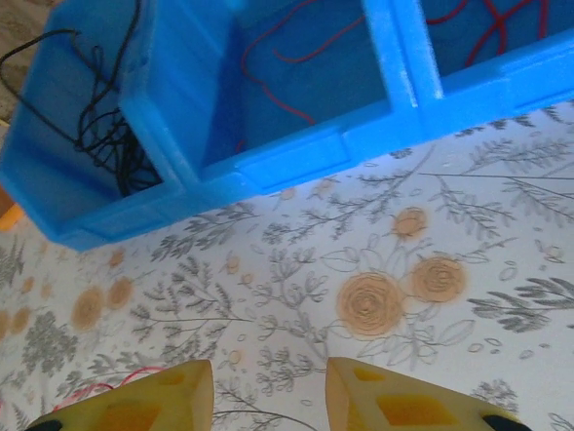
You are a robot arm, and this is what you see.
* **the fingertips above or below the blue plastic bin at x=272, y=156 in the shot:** below
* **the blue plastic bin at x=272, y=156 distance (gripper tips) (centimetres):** 16
